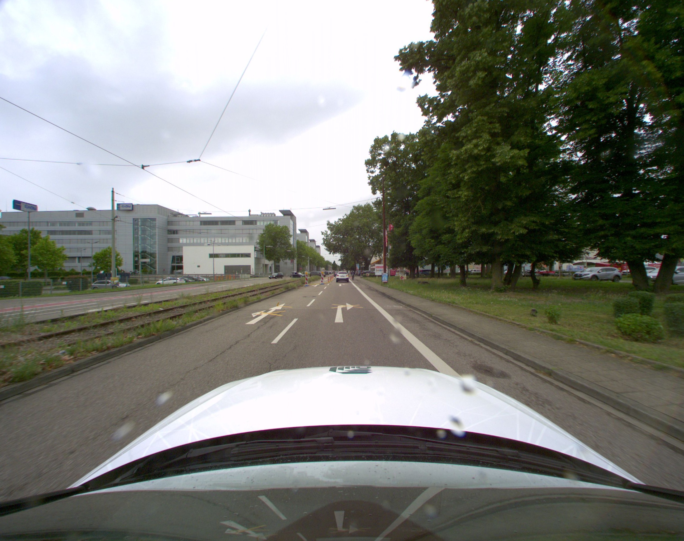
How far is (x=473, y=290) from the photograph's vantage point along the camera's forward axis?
17.5m

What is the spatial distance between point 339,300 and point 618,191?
15.3 meters

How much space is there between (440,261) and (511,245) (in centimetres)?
526

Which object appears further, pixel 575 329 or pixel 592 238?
pixel 592 238

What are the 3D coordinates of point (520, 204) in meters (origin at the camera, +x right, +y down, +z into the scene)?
(12.50, -4.61, 18.45)

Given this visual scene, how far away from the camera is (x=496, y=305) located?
10421 millimetres

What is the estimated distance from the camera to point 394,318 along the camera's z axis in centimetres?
857

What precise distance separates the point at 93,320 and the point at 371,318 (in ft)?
32.9

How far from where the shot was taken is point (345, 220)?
74.3 meters

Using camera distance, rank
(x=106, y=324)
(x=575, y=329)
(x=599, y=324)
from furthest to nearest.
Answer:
(x=106, y=324) > (x=599, y=324) > (x=575, y=329)

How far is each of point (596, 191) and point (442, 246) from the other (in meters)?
8.73

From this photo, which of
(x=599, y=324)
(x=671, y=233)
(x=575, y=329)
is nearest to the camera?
(x=575, y=329)

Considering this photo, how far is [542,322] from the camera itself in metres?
6.70

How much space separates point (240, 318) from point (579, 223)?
18.0 metres

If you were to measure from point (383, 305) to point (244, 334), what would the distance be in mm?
6955

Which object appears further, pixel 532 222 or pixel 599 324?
pixel 532 222

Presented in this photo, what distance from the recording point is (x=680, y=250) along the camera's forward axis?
11.9 m

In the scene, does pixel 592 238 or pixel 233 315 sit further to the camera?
pixel 592 238

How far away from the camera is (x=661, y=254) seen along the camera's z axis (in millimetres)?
11887

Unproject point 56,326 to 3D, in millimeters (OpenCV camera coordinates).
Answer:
(-9246, 1819, 8163)

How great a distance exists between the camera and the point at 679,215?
12.0 m

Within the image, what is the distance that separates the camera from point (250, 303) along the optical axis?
12.7m

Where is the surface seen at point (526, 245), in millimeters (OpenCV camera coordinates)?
(11273, -1476, 16105)
